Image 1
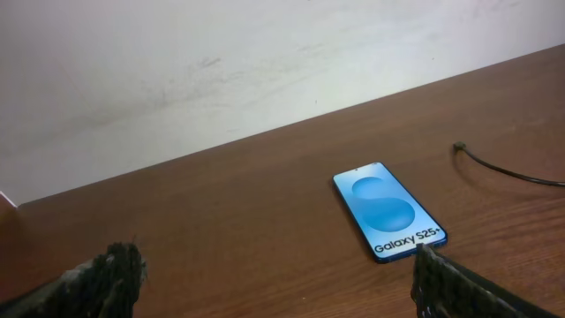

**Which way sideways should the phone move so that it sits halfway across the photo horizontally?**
left

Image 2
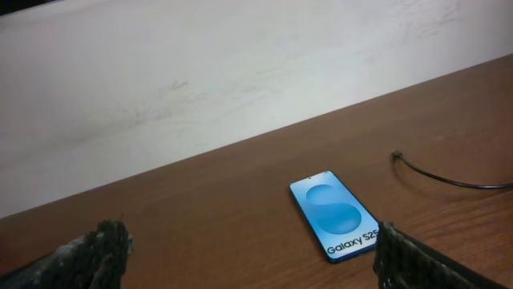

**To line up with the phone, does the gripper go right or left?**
right

